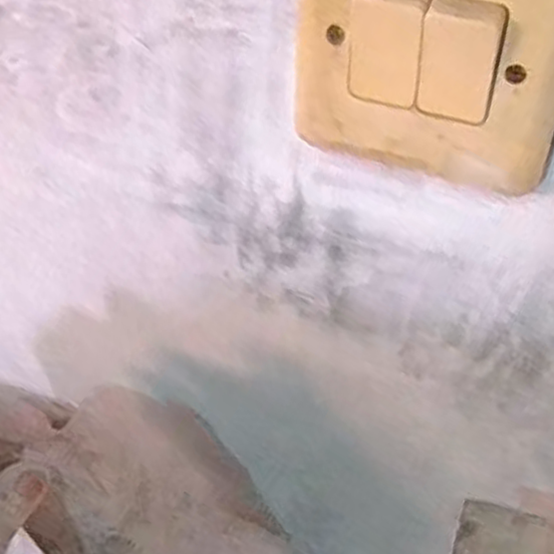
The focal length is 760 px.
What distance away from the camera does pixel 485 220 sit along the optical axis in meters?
0.247

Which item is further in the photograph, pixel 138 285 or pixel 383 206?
pixel 138 285

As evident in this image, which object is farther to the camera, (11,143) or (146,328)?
(146,328)

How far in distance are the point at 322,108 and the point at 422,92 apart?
0.035m

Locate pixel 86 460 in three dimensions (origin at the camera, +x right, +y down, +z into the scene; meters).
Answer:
(-0.078, 0.075, 0.317)

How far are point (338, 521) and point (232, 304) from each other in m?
0.143

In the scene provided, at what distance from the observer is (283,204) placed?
280mm

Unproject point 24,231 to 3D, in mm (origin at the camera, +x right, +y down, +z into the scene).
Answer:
(-113, -20, 354)

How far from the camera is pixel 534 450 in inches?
11.83

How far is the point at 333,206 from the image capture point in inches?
10.63

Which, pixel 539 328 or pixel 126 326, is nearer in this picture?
pixel 539 328

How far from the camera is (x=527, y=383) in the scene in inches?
11.09

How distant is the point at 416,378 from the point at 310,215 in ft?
0.271

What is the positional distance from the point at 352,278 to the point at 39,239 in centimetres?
15.1

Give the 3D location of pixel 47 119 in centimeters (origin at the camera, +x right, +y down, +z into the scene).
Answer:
(-8.8, -6.1, 30.5)

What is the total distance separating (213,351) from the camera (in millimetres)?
346

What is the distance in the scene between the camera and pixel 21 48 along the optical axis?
0.287m

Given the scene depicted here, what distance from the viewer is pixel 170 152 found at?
28.9cm

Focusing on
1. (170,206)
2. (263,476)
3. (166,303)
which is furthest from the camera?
(263,476)

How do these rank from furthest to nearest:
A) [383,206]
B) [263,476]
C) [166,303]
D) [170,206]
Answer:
[263,476]
[166,303]
[170,206]
[383,206]

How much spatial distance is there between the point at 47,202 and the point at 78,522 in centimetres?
13.6

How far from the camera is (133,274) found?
33.8 centimetres
